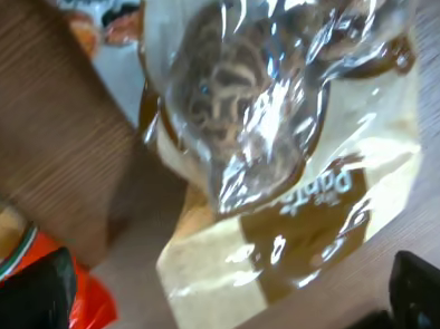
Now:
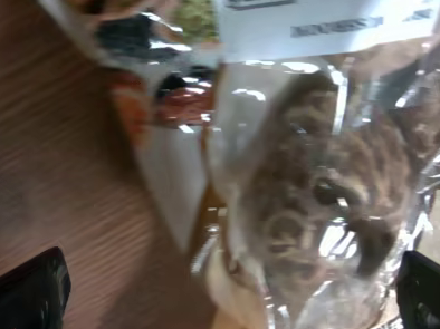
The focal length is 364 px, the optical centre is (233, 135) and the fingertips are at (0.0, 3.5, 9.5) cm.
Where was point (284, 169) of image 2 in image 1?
[200, 68]
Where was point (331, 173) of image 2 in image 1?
[226, 65]
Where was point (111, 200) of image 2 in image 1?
[98, 113]
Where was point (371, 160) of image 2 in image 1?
[258, 54]
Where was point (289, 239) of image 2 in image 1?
[204, 113]
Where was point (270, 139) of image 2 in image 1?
[191, 49]
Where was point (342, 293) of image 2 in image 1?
[256, 152]
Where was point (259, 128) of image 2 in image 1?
[181, 42]
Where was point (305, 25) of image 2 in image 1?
out of view
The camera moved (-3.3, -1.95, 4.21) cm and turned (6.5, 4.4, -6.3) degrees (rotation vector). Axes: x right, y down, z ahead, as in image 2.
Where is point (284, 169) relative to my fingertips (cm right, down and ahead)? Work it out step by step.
Match in image 1: (200, 68)
Lens distortion: small
With the camera's turn undone = (200, 68) rotated by (-6.5, -4.4, 6.3) degrees = (178, 105)
Shift in x = 178 - 284 = -106 px
Pixels from centre = 178 - 233 = -55 px
Depth = (focal length * move right - pixels from centre * move ahead) / shift = (364 * (-3.3) - (-55) * 4.21) / (-106) = (-1201.2 - (-231.55)) / (-106) = -969.65 / (-106) = 9.1 cm
Right of the camera = (x - centre x) * depth / focal length = (284 - 233) * 9.1 / 364 = 1.3 cm
Down from the camera = (y - centre y) * depth / focal length = (169 - 135) * 9.1 / 364 = 0.8 cm
From the fingertips = (right, down, depth) - fingertips = (1.3, 0.8, 9.1) - (0.0, 3.5, 9.5) = (1.3, -2.7, -0.4) cm
Between the fingers? no
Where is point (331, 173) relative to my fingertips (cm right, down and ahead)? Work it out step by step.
Match in image 1: (226, 65)
Lens distortion: small
With the camera's turn undone = (226, 65) rotated by (-6.5, -4.4, 6.3) degrees = (204, 105)
Shift in x = 204 - 331 = -127 px
Pixels from centre = 204 - 233 = -29 px
Depth = (focal length * move right - pixels from centre * move ahead) / shift = (364 * (-3.3) - (-29) * 4.21) / (-127) = (-1201.2 - (-122.09)) / (-127) = -1079.11 / (-127) = 8.5 cm
Right of the camera = (x - centre x) * depth / focal length = (331 - 233) * 8.5 / 364 = 2.3 cm
Down from the camera = (y - centre y) * depth / focal length = (173 - 135) * 8.5 / 364 = 0.9 cm
From the fingertips = (right, down, depth) - fingertips = (2.3, 0.9, 8.5) - (0.0, 3.5, 9.5) = (2.3, -2.6, -1.0) cm
Between the fingers? no
